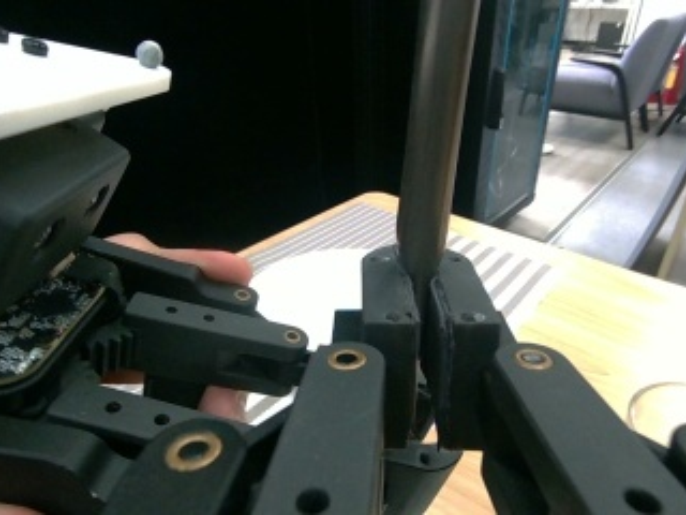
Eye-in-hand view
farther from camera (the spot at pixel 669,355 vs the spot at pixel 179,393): spot at pixel 669,355
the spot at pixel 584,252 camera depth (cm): 181.8
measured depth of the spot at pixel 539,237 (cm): 193.5
